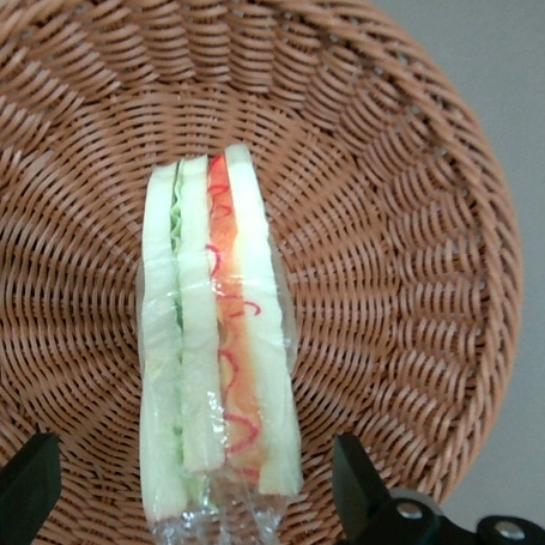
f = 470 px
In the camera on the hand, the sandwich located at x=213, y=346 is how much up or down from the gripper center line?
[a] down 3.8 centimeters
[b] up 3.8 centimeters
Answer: [b] up 3.8 centimeters
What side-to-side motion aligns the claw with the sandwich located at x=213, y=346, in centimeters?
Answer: Right 0.6 centimeters
